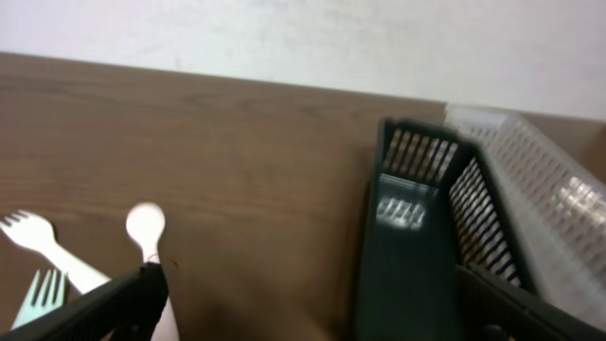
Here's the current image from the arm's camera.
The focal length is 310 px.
**Question:** For alignment with the gripper, which side of the frame should the spoon at (146, 221) be shifted toward?
**Answer:** Right.

**Question:** Versus the black basket at (438, 226), is the white handle at (85, 278) closer or farther in camera depth?
**Answer:** Closer.

**Question:** Is the fork at (26, 227) to the left or right of the black basket at (438, 226) in the image?
**Answer:** Left.

**Question:** For the white handle at (85, 278), the stationary target, which direction must the black basket at (438, 226) be moved horizontally in the image?
**Answer:** Left.

**Question:** Relative to the photo, should the black basket at (438, 226) be pushed down or up so it arrives at the white handle at (85, 278)?
**Answer:** Down.

